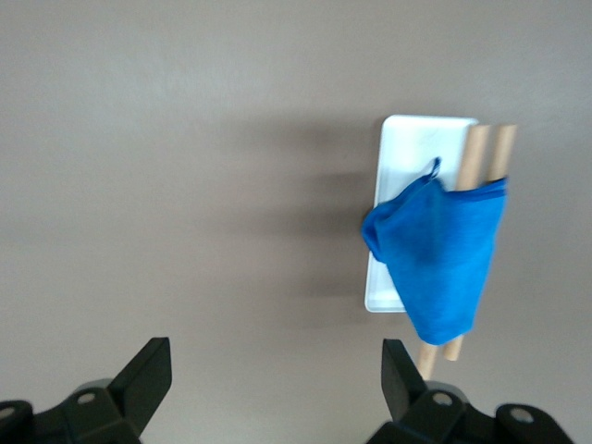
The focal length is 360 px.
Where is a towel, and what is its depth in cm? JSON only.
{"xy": [432, 235], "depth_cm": 32.0}
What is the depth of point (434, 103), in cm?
39.5
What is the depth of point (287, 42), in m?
0.368
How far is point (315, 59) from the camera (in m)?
0.374
